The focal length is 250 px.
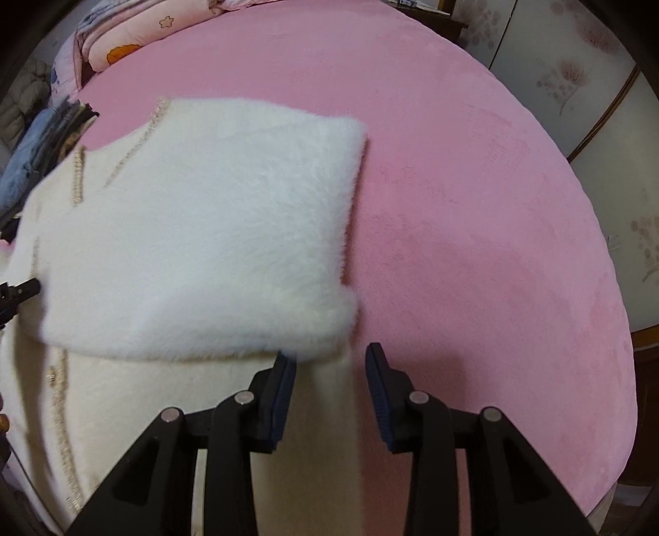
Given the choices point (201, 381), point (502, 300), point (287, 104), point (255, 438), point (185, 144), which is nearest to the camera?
point (255, 438)

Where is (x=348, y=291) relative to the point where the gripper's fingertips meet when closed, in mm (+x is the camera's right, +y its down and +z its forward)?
(9, -32, 8)

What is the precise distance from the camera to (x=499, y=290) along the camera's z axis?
0.146 metres

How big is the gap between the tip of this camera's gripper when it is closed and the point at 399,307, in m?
0.047

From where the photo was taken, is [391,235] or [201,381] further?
[391,235]

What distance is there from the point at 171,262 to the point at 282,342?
0.094 m

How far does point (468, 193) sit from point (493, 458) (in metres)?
0.191

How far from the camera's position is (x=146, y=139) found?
0.195 m

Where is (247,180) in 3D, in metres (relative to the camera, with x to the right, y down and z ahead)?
(-0.059, -0.073, 0.161)

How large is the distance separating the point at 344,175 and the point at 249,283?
0.095m

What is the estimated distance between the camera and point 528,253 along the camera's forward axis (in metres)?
0.157

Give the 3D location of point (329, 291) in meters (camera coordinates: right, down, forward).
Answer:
(0.000, 0.004, 0.126)

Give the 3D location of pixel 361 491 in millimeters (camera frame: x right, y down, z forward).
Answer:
(17, 116, 104)

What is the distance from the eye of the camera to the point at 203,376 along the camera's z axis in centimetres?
11.8

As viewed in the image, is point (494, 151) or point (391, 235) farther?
point (494, 151)

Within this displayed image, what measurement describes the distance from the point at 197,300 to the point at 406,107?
10.59 inches

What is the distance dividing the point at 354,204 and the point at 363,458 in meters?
0.159

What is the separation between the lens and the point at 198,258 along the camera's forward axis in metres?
0.137

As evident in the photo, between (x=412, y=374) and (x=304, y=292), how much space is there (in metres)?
0.075

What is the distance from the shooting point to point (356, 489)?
10.3 cm

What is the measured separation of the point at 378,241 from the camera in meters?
0.158

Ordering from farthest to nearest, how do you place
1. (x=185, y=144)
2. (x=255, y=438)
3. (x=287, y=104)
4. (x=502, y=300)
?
1. (x=287, y=104)
2. (x=185, y=144)
3. (x=502, y=300)
4. (x=255, y=438)

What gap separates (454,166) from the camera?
7.25 inches

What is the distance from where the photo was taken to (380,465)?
0.360ft

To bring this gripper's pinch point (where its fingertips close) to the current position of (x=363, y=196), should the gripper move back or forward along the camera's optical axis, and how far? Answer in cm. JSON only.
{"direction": "forward", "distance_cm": 4.1}

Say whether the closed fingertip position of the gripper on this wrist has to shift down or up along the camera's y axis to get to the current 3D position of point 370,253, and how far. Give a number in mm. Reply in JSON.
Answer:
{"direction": "up", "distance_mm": 55}

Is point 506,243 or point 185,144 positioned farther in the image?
point 185,144
